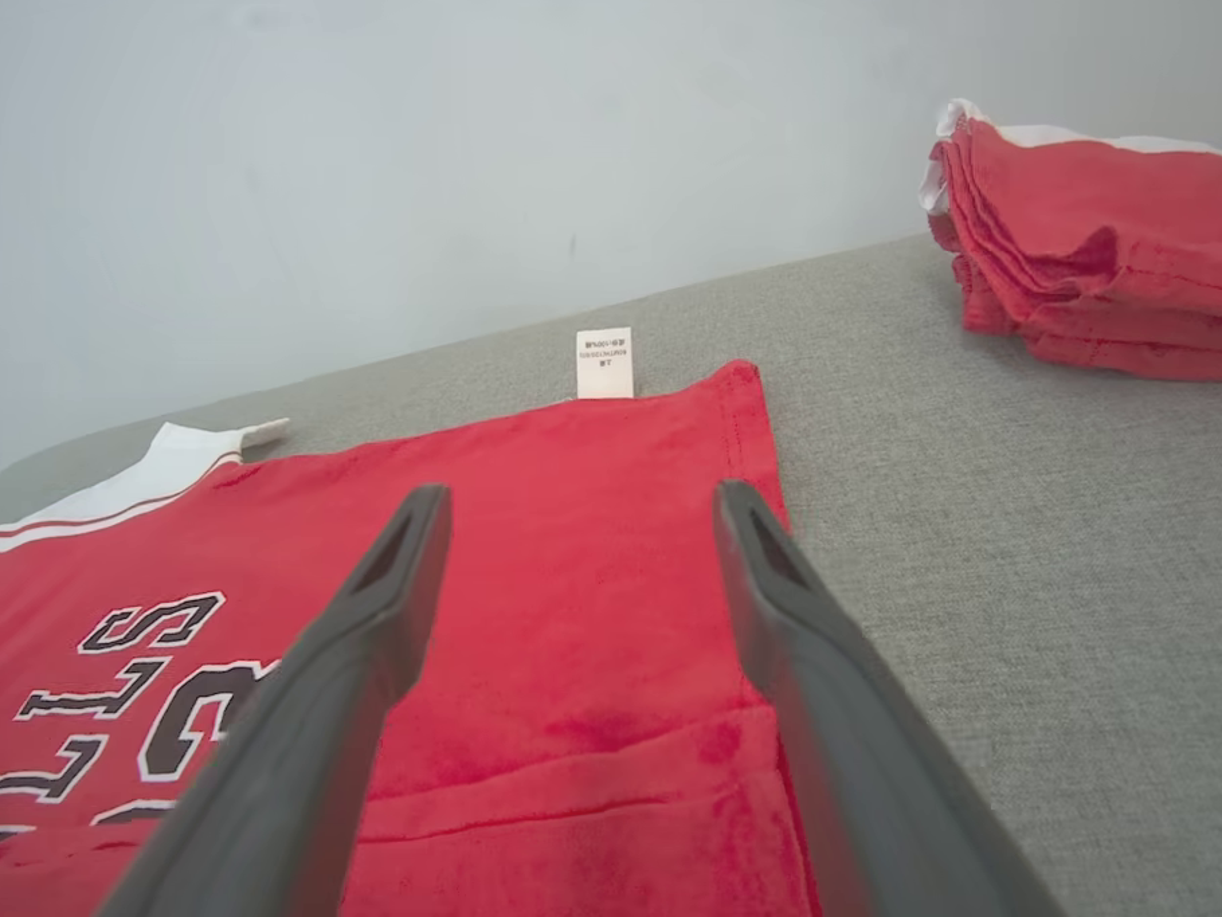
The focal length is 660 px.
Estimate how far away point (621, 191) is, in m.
0.56
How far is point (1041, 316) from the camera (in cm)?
22.6
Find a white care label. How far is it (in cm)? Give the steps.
Position in the image: (600, 344)
Endpoints: (604, 329), (604, 398)
Apparent size = 398 - 329 = 69 px
True size ≈ 3.1 cm
Depth = focal length × true size / apparent size = 660 × 3.1 / 69 = 29.7 cm
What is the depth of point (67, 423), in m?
0.76
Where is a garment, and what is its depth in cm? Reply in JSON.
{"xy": [578, 794], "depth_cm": 16.2}
